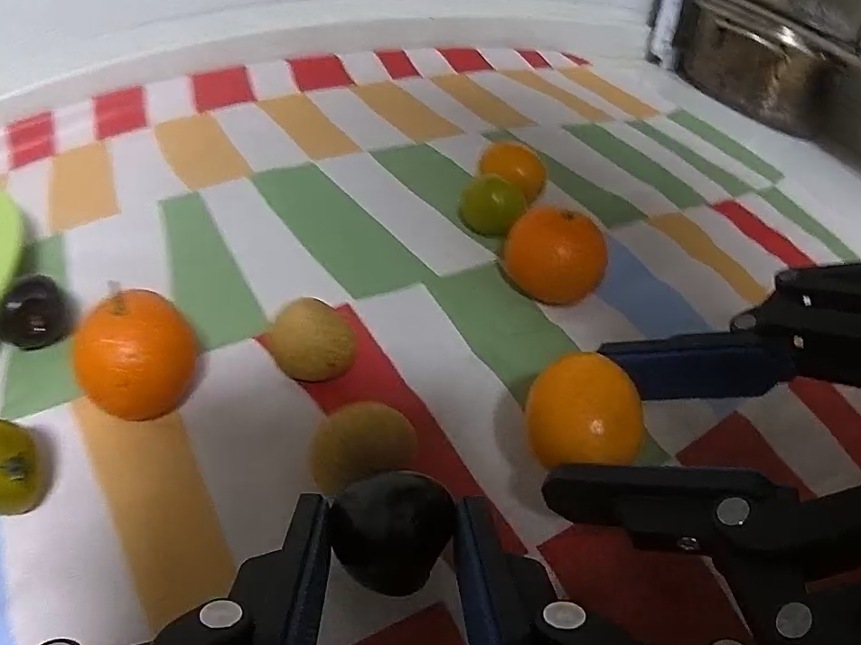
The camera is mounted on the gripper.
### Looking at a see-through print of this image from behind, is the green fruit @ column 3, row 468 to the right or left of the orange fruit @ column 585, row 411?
Right.

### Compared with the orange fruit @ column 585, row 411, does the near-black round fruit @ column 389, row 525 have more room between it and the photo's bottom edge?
No.

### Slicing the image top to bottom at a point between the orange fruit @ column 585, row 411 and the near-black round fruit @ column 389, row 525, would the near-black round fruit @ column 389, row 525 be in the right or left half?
Left.

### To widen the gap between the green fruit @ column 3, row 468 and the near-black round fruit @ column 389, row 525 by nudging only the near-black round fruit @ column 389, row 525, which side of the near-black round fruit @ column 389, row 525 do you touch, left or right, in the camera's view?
Left.

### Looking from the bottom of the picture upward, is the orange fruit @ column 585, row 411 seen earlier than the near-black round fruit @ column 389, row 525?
No.

